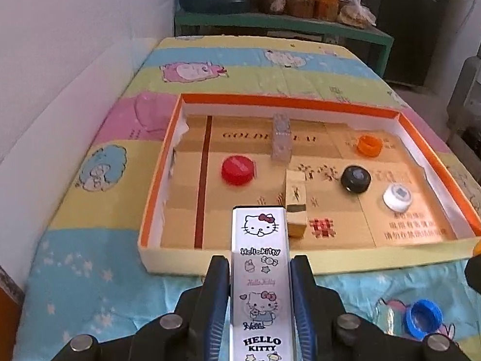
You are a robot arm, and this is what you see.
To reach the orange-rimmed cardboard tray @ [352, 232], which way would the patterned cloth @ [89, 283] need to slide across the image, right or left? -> right
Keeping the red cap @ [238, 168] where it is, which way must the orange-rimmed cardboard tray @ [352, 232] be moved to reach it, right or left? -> left
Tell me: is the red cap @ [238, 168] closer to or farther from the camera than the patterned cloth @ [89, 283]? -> farther
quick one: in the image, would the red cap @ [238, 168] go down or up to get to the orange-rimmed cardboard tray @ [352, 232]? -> down
